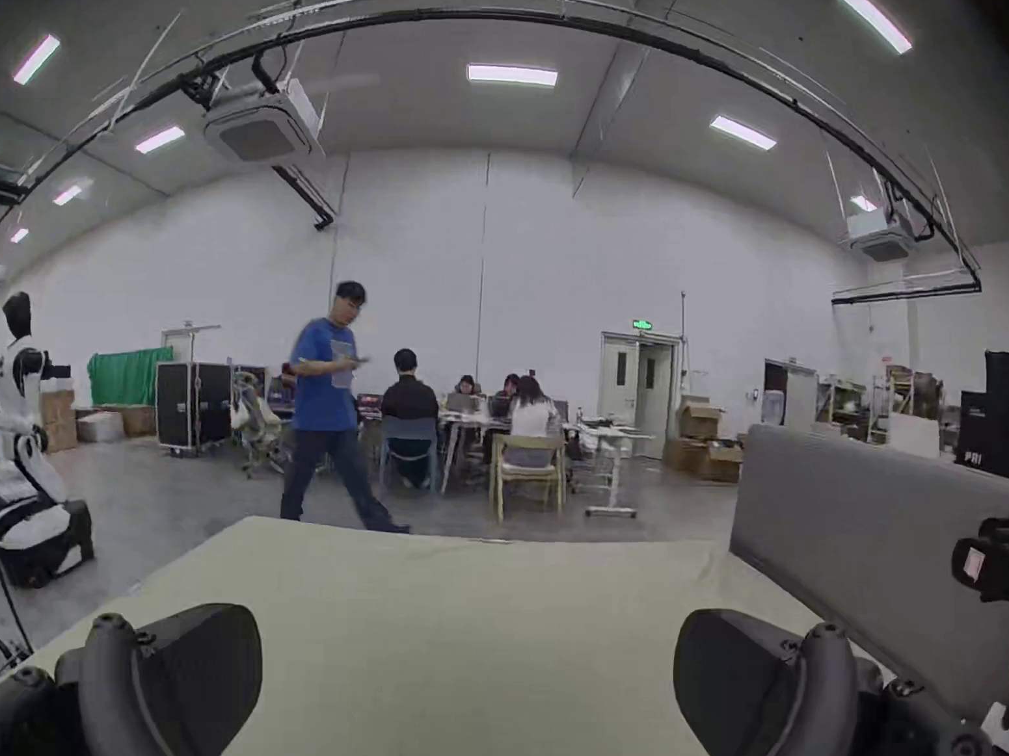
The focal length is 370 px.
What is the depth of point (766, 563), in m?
0.993
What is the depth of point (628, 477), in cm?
480.4
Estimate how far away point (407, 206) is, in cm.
559.7
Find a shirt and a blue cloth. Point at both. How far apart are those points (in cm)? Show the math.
Shirt: pixel (408, 401), depth ≈ 305.3 cm
Blue cloth: pixel (322, 401), depth ≈ 213.9 cm
Gap in the image plane ≈ 39.2 cm
Depth gap = 305.3 - 213.9 = 91.4 cm
Total distance = √(gap in the image plane² + depth gap²) = √(39.2² + 91.4²) = 99.5 cm
